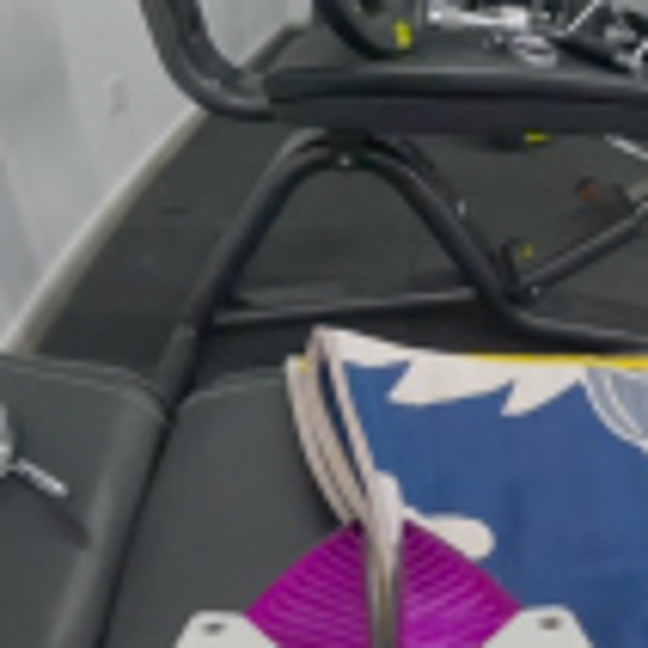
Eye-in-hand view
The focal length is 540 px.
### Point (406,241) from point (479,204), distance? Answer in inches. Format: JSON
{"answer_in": 10.4}

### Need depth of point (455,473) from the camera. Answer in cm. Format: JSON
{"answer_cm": 23.8}

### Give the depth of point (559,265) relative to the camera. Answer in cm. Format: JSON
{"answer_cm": 82.4}

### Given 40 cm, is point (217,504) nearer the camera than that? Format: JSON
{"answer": true}

